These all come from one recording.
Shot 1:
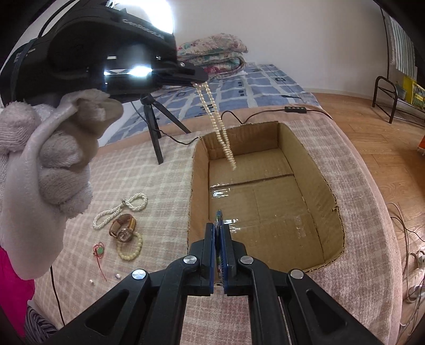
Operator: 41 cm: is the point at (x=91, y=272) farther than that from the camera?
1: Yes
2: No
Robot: 2
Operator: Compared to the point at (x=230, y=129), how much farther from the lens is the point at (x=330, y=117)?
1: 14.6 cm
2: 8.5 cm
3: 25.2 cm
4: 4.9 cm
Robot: 2
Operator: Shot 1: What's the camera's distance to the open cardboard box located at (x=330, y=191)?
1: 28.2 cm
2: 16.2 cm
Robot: 2
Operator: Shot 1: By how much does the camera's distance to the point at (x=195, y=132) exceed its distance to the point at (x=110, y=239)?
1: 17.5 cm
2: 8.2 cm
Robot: 1
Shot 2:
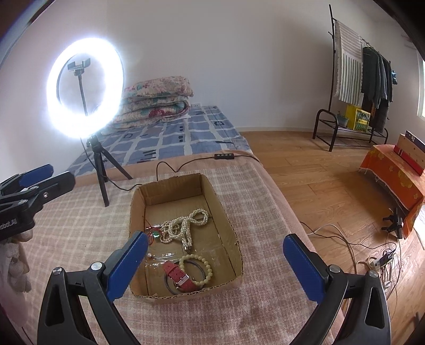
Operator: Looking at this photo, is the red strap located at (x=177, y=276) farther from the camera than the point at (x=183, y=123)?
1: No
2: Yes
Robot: 1
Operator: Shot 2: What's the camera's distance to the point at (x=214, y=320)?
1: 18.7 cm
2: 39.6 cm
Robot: 1
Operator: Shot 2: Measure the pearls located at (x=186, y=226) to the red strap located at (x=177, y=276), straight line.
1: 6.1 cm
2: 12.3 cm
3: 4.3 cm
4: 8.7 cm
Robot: 2
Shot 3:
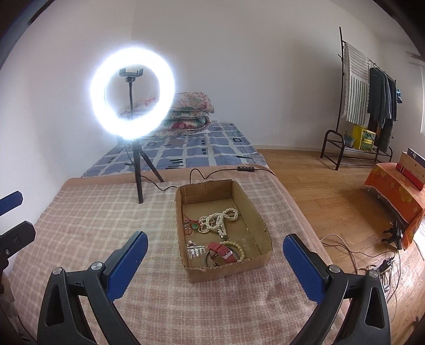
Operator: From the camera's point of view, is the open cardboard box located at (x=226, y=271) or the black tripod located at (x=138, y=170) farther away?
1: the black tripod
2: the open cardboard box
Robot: 1
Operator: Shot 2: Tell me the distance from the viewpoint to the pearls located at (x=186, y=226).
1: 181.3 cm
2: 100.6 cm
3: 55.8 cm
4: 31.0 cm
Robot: 4
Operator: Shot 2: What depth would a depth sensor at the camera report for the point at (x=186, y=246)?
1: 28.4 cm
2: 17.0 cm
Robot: 1
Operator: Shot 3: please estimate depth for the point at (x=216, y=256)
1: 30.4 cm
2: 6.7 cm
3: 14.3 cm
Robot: 1
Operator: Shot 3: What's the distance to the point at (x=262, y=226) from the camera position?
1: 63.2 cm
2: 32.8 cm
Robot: 2
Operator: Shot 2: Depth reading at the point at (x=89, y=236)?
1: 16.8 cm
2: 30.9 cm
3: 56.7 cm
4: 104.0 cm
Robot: 2
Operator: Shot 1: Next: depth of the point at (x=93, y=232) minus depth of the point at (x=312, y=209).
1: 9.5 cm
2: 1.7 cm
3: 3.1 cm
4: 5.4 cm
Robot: 1
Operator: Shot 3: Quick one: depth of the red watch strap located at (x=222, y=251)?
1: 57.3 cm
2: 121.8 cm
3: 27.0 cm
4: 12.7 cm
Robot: 3
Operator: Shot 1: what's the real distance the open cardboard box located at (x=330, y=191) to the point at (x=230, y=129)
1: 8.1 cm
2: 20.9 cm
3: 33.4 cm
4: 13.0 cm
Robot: 2
